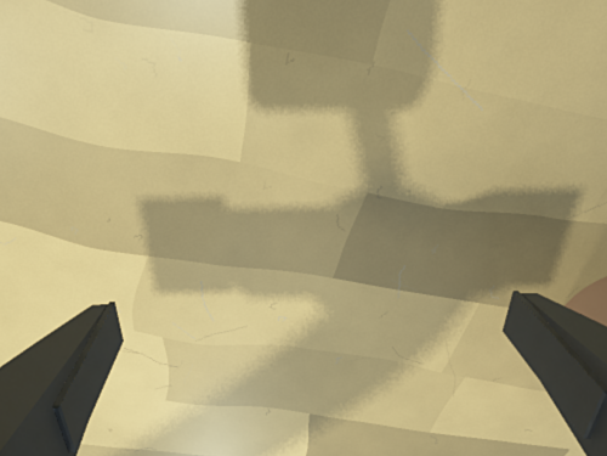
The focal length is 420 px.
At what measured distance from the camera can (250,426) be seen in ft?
0.754

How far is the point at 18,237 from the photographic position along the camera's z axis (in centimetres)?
16.7

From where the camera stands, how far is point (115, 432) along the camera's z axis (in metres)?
0.226

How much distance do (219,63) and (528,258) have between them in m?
0.150

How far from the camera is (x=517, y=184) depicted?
0.172 metres

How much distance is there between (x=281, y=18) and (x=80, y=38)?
0.067m

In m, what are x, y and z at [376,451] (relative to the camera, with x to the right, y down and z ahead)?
(0.041, 0.126, 0.246)

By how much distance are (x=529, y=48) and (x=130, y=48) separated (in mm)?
135

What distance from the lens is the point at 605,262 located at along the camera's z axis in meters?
0.193

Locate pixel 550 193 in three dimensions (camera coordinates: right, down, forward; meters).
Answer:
(0.097, -0.014, 0.175)

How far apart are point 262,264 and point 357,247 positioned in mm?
41

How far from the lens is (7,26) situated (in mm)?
131

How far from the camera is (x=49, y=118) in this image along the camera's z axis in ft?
0.478

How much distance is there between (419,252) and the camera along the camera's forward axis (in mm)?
184

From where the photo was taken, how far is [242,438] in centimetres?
23.4

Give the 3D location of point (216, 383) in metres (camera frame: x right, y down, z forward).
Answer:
(-0.044, 0.079, 0.213)
